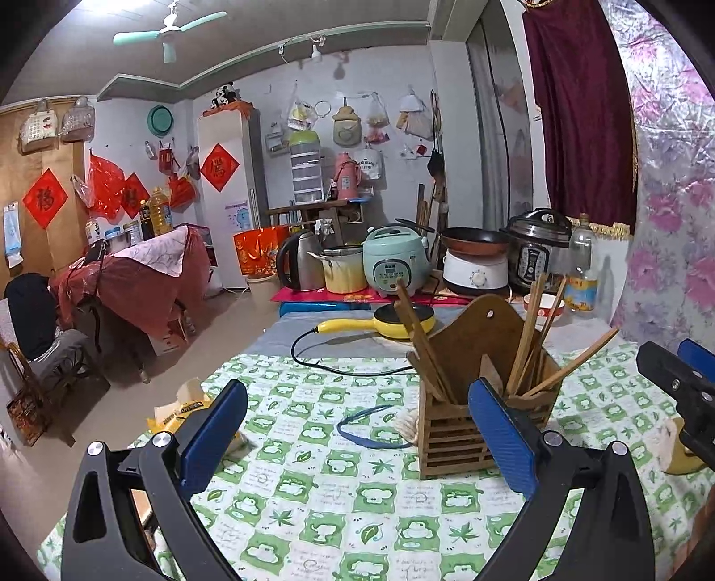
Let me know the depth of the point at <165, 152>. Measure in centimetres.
195.0 centimetres

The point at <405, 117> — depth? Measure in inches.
74.9 inches

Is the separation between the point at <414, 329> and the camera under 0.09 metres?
no

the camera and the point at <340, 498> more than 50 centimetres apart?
no

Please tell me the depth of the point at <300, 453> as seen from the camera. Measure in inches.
12.3 inches

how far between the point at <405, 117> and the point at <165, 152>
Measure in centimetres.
235.4 centimetres

